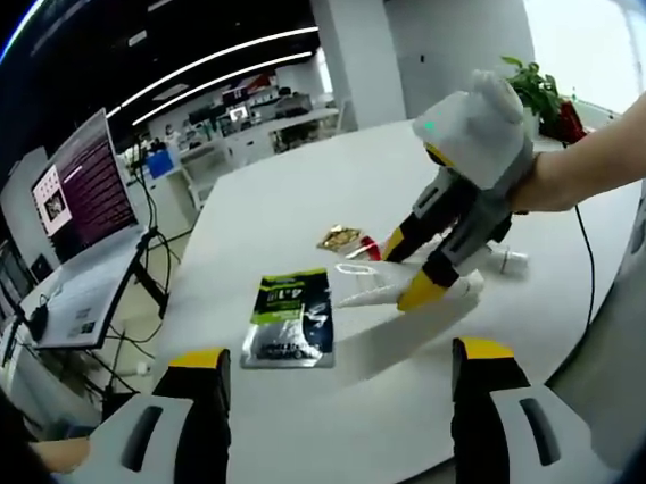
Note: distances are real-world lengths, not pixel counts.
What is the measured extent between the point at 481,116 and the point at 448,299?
221mm

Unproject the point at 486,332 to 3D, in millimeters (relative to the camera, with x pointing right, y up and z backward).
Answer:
(178, -103, -209)

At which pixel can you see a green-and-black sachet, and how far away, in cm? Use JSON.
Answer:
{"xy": [292, 318], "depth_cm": 30.0}

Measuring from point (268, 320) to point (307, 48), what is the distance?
6.08 m

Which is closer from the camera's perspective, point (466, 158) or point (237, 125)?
point (466, 158)

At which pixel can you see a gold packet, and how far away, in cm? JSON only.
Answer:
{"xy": [340, 236], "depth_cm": 42.3}

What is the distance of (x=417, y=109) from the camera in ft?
10.18

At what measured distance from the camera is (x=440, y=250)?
18.0cm

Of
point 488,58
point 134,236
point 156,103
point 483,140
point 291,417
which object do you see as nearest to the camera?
point 483,140

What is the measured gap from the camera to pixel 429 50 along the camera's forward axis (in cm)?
225.1

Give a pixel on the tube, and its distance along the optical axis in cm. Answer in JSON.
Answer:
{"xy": [369, 293], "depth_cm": 20.6}

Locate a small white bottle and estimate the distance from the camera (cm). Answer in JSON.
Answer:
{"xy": [503, 259], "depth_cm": 25.2}

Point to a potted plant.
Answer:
(537, 88)

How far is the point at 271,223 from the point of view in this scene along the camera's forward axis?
0.53m

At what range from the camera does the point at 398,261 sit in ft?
0.80

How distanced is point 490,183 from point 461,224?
48 mm

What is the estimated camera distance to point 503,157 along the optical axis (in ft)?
0.37

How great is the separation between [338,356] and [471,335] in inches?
5.91

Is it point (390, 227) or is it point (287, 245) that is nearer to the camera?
point (390, 227)

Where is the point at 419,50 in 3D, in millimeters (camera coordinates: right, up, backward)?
(1312, 2696, -2407)

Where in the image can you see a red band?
(371,249)

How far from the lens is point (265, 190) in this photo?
72.3cm

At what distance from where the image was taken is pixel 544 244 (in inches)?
10.37
